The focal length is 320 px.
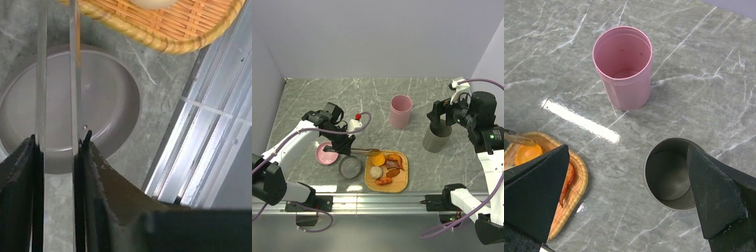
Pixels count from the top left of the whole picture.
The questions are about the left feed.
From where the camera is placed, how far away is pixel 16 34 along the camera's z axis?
225mm

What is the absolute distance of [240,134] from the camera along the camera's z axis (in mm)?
354

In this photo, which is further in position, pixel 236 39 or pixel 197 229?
pixel 236 39

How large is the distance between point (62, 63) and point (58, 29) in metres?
0.026

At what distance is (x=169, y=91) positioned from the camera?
30.1 centimetres

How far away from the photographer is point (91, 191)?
92 millimetres

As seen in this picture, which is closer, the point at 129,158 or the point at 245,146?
the point at 129,158

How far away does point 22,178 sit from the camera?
101mm

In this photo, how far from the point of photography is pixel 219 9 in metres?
0.269

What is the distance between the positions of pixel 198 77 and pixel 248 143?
0.340 feet

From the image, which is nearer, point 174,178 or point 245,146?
point 174,178

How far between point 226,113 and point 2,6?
0.236 meters

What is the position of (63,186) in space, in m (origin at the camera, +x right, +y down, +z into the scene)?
(-0.057, 0.056, 0.288)

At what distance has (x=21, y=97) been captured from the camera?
24.2cm

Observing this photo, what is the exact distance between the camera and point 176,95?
1.006ft

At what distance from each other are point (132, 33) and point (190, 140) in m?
0.138

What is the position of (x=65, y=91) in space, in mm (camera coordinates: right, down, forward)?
(-50, -28, 254)

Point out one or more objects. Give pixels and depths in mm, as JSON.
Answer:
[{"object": "grey dish", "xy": [111, 103], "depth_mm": 271}, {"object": "woven tray", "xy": [156, 26], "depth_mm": 251}]
